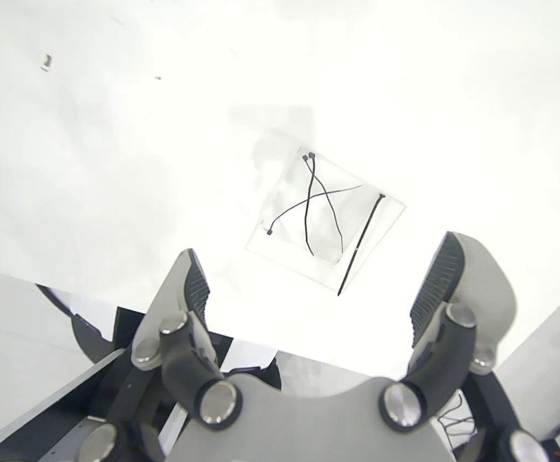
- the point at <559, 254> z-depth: 20 centimeters
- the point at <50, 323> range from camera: 124 centimeters
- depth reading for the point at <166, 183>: 23 centimeters
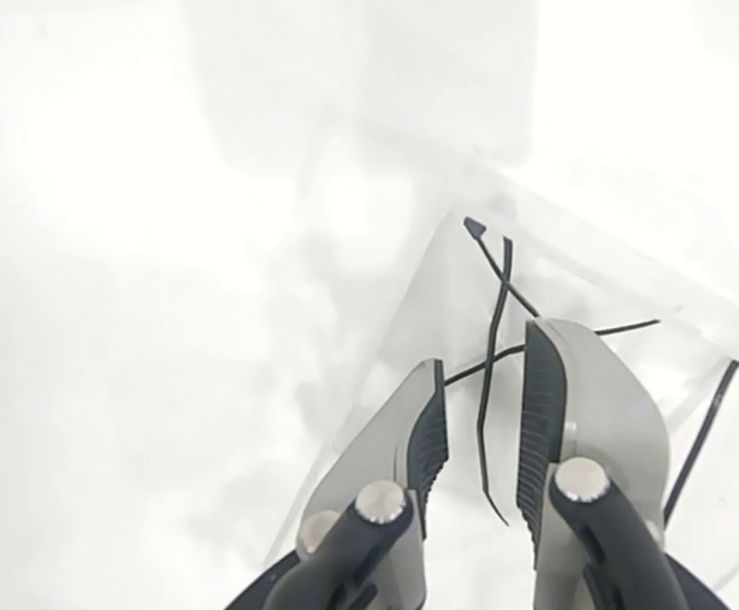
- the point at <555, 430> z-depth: 9 centimeters
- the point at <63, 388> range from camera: 16 centimeters
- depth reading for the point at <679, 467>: 13 centimeters
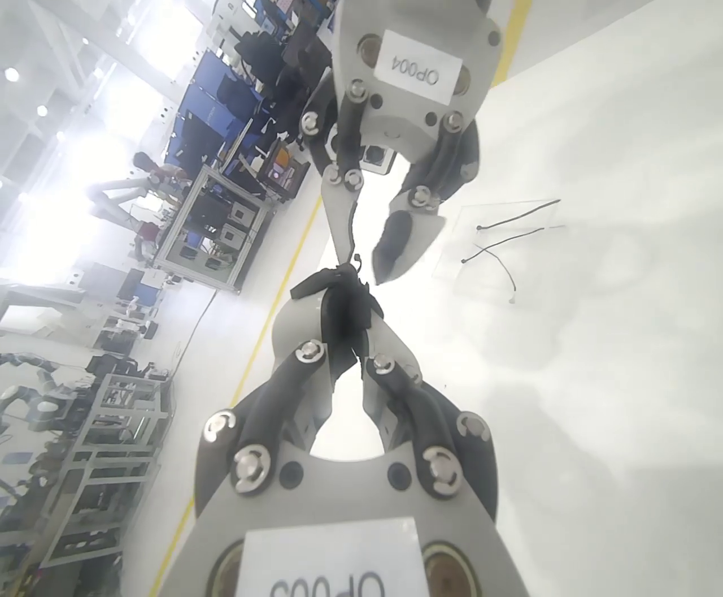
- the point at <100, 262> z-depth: 429 centimeters
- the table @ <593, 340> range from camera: 20 centimeters
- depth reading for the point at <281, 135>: 329 centimeters
